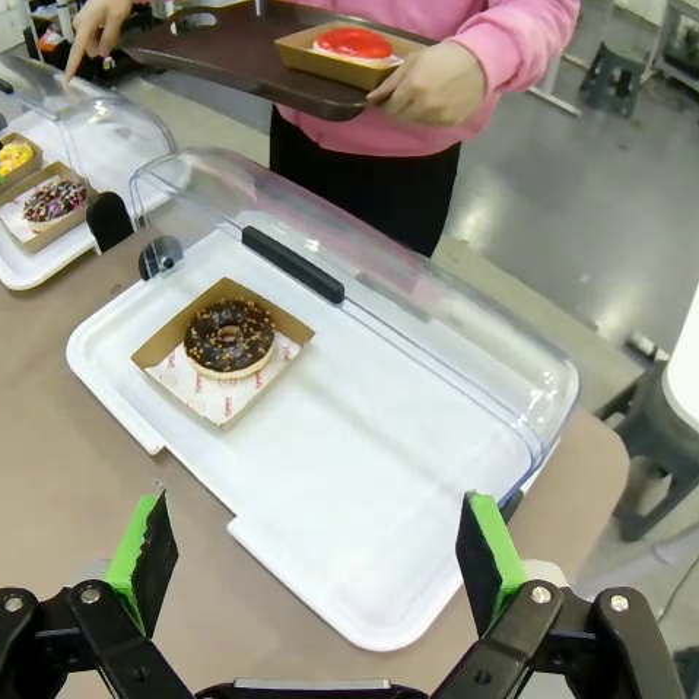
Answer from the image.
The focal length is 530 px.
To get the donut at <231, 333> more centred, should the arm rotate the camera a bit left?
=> yes
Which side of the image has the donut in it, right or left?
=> left
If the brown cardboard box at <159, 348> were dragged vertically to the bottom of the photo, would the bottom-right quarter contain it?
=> no
